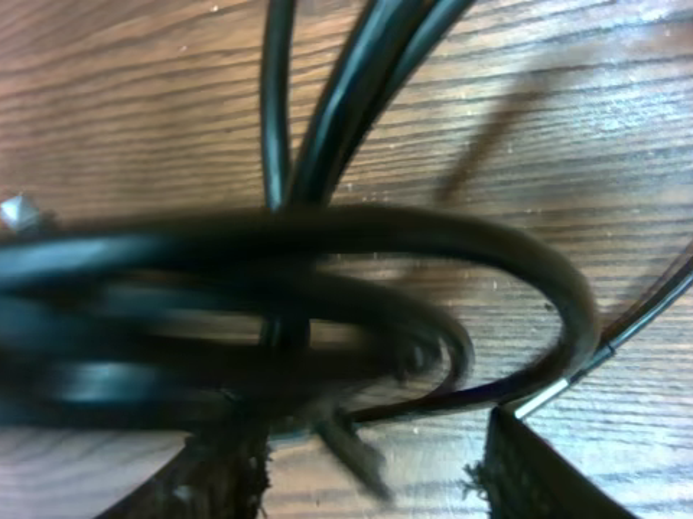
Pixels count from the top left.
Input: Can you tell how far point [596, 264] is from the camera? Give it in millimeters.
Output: 134
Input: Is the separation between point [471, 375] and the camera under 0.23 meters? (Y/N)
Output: Y
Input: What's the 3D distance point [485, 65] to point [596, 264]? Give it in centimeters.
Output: 6.9
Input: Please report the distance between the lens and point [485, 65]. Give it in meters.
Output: 0.138
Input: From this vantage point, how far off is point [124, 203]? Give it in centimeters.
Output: 20.7
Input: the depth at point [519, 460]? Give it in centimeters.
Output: 7.1
